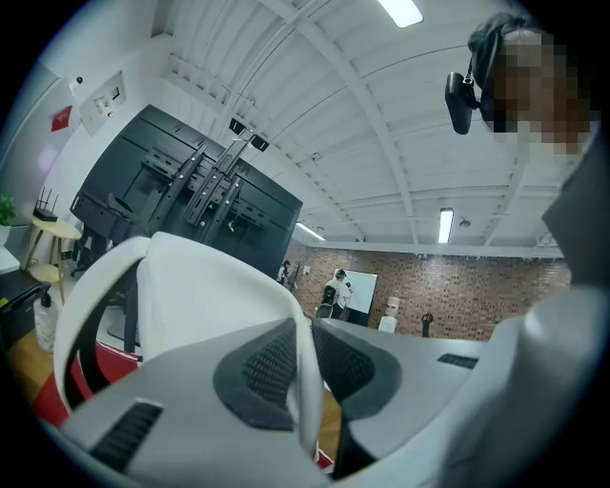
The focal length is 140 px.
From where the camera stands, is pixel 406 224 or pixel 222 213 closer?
pixel 222 213

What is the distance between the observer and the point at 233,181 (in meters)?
0.62

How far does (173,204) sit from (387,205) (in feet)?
10.85

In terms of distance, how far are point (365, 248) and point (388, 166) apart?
9.805 feet

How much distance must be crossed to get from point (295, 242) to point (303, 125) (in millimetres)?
4356

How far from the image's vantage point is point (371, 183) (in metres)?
2.35

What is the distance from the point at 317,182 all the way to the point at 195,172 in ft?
8.52

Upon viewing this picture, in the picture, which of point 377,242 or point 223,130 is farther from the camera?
point 377,242

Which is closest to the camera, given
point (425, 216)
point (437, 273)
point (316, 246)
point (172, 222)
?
point (172, 222)

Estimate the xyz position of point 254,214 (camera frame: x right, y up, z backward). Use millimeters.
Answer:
(-269, 150, -744)

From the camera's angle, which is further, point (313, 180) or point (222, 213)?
point (313, 180)

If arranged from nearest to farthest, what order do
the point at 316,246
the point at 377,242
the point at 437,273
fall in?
1. the point at 437,273
2. the point at 377,242
3. the point at 316,246

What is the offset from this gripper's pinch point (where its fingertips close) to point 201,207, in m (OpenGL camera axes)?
(-0.482, 0.216, -0.457)

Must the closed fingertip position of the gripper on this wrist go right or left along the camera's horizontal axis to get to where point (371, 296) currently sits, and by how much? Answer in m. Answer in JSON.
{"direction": "right", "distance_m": 1.579}

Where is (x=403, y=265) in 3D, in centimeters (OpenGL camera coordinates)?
(269.3, -62.6, -342.5)

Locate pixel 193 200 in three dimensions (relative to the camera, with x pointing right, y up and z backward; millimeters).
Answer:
(-504, 191, -545)

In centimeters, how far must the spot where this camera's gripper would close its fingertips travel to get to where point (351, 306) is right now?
380.2

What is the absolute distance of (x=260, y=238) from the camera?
0.85 meters

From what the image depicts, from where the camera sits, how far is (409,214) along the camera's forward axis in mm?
2456

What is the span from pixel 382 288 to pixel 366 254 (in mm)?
1207

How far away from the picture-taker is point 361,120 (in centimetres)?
137.1

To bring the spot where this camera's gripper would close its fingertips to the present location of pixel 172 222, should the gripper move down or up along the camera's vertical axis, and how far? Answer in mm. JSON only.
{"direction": "up", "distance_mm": 145}

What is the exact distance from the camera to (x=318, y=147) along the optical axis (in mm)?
1991

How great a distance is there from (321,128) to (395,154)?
105.7 cm

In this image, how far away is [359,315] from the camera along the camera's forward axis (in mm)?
3234

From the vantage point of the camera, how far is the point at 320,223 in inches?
186.93

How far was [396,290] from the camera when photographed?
3.29m
